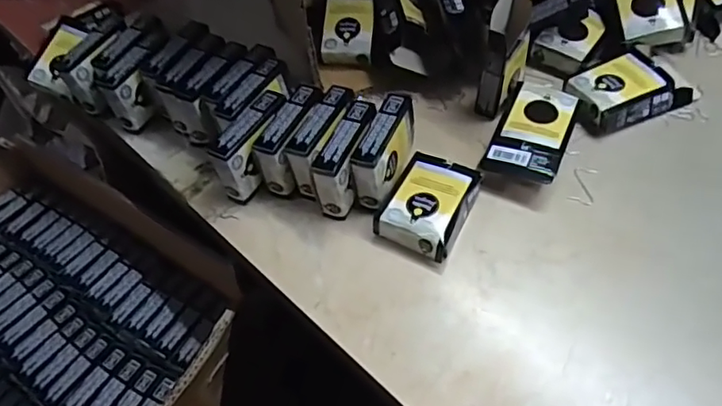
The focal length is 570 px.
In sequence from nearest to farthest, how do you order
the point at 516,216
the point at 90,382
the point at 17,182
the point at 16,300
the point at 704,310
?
1. the point at 704,310
2. the point at 516,216
3. the point at 90,382
4. the point at 16,300
5. the point at 17,182

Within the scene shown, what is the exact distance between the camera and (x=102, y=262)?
1.834ft

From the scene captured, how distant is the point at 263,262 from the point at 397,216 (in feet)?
0.332

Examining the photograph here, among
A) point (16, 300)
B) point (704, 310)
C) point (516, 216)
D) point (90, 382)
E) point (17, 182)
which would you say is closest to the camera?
point (704, 310)

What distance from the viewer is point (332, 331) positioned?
376 millimetres

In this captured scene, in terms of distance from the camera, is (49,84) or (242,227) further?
(49,84)

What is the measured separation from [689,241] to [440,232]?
0.172m

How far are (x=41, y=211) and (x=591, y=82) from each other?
553 mm

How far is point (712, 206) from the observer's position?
40.7 cm

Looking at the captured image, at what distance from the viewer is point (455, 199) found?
1.325 ft

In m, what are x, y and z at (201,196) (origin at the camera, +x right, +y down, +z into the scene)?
(-0.128, -0.005, 0.455)

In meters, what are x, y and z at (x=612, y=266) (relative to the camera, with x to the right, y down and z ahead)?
(0.171, 0.043, 0.385)

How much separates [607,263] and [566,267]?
27 mm

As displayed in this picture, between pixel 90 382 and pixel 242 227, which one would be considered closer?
pixel 242 227

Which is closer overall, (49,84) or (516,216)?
(516,216)

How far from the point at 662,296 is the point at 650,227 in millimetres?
54

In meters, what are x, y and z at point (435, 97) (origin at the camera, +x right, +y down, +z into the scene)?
(0.067, -0.094, 0.506)

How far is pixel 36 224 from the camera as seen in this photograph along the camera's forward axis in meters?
0.591

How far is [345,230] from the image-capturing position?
0.424m

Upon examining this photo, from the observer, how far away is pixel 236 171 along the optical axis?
0.417 meters

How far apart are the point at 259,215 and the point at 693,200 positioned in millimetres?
321

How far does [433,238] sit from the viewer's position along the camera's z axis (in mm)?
388

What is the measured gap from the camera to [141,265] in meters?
0.545
